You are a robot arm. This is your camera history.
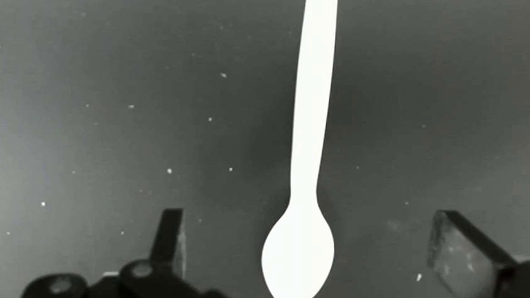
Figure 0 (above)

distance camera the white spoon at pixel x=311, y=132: 19.3cm.
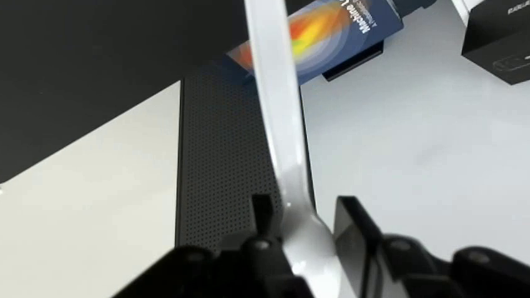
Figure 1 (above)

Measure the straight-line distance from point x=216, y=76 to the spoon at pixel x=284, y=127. 89.9cm.
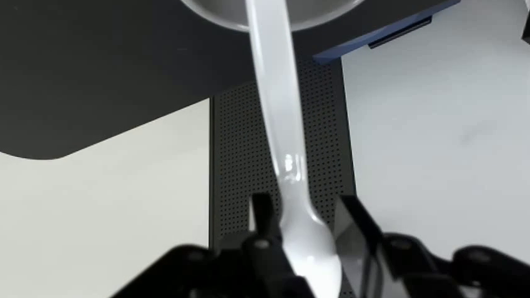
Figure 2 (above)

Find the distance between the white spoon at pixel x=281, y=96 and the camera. 15.6cm.
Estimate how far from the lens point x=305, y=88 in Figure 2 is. 92.2cm.
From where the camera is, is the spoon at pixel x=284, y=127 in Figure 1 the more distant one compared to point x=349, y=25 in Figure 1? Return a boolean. False
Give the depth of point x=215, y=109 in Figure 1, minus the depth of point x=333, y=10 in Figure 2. 80.1cm.
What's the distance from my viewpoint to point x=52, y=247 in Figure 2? 124.3cm.
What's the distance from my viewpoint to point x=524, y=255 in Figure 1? 61.9cm.
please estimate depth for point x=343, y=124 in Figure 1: 83.5cm.
